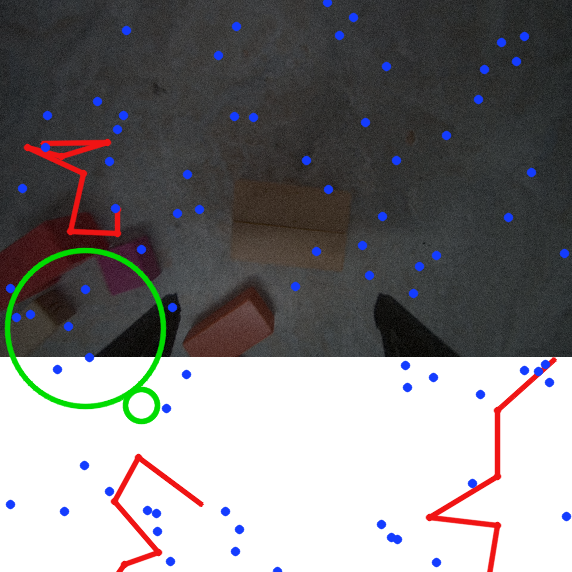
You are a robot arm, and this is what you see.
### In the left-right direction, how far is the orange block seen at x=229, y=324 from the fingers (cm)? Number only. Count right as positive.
-3.1

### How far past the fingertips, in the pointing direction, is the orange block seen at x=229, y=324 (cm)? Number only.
2.4

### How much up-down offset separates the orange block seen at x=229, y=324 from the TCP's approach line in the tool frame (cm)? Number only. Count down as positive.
5.2

